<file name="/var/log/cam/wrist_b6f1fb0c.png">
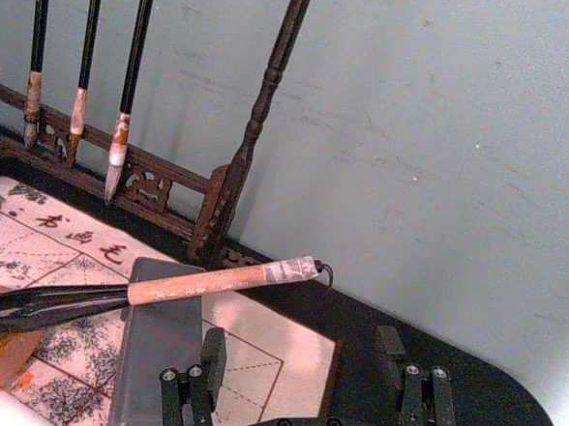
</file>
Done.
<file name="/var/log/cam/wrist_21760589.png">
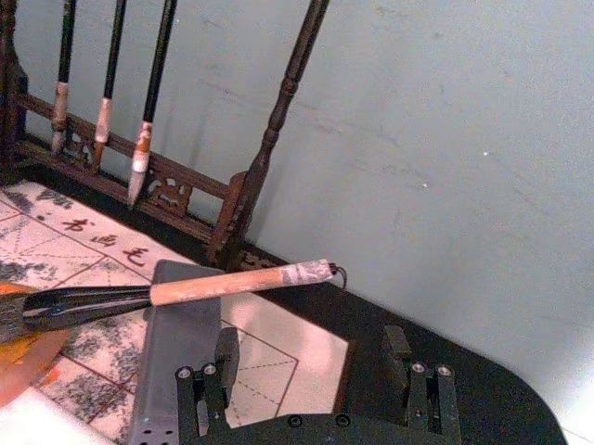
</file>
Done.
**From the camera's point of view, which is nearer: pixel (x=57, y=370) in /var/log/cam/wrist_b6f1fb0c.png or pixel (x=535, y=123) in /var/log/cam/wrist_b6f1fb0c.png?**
Pixel (x=57, y=370) in /var/log/cam/wrist_b6f1fb0c.png.

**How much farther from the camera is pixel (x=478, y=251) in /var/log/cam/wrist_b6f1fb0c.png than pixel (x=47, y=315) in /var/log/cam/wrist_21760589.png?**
0.18 m.

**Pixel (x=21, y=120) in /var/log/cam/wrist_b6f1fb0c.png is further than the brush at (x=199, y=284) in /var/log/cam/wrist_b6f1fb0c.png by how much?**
0.26 m.

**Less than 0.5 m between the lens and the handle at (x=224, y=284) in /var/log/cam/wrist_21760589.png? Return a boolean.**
True

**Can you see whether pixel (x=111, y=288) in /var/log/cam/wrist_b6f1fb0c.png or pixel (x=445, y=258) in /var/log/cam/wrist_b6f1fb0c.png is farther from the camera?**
Pixel (x=445, y=258) in /var/log/cam/wrist_b6f1fb0c.png.

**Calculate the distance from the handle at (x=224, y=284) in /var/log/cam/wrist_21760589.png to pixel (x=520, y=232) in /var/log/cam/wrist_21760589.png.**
0.31 m.

